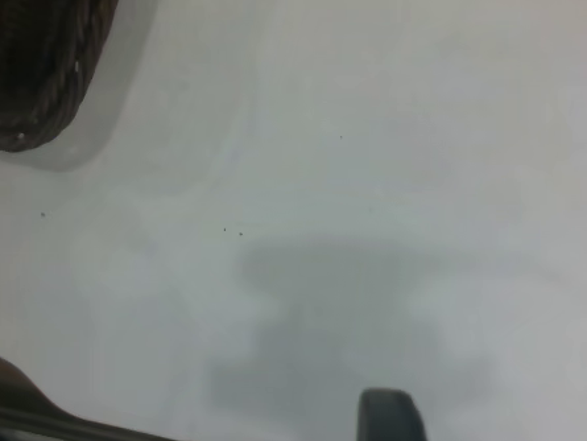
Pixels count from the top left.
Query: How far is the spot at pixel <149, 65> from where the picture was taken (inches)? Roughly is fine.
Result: I'd say 19 inches.
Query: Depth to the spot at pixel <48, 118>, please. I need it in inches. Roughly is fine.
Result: I'd estimate 15 inches.
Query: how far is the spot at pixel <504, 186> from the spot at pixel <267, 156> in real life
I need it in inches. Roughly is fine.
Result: That's roughly 6 inches.
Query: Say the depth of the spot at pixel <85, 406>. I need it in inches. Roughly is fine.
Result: About 18 inches.
